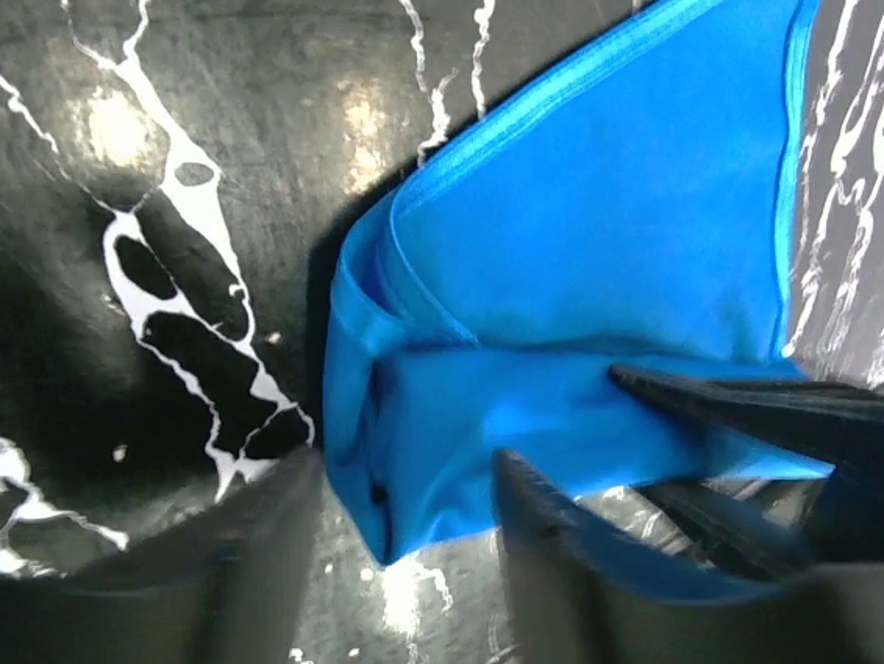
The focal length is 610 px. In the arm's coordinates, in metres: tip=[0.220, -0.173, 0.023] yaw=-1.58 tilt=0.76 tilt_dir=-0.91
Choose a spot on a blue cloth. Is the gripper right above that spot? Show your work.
Blue cloth: at (603, 225)
Where the gripper would land: (405, 459)
Gap right in the picture ≈ 0.083 m
Gap up in the picture ≈ 0.047 m
Picture right, in the arm's axes = (cos(yaw), sin(yaw)) = (cos(-1.58), sin(-1.58)) = (-0.009, -1.000)
Picture up, in the arm's axes = (-sin(yaw), cos(yaw)) = (1.000, -0.009)
Move = gap right × picture right + gap up × picture up = 0.083 × (-0.009, -1.000) + 0.047 × (1.000, -0.009) = (0.046, -0.083) m
Target = tip + move = (0.220, -0.173) + (0.046, -0.083) = (0.266, -0.256) m
Distance to move = √(0.046² + (-0.083)²) = 0.095 m
Lined up (within 0.02 m)? 0.095 ≥ 0.02, so no
